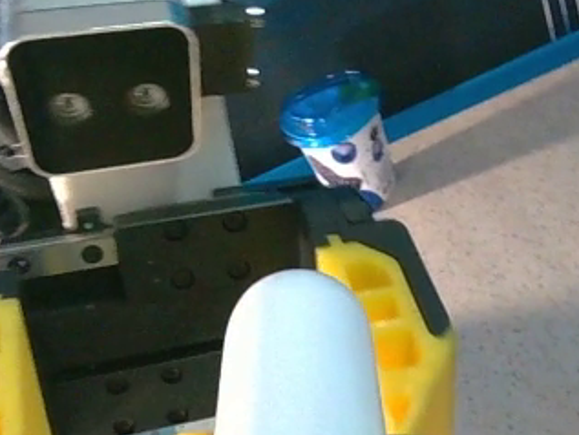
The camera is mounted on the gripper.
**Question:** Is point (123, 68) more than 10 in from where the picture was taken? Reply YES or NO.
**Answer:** NO

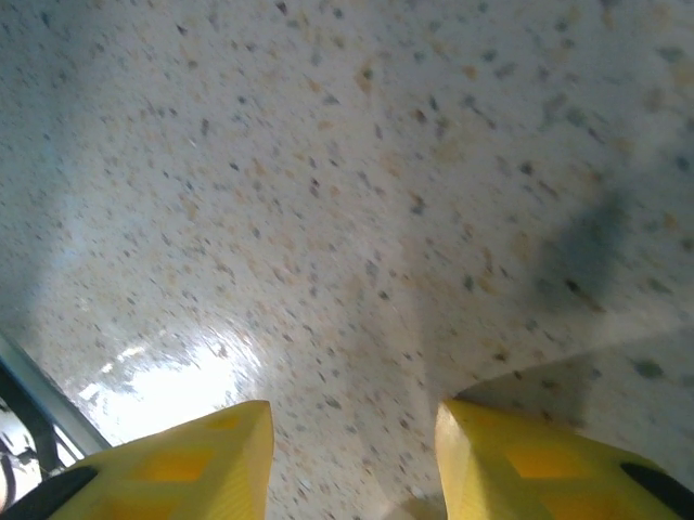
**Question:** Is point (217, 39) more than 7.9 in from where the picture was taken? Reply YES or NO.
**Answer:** NO

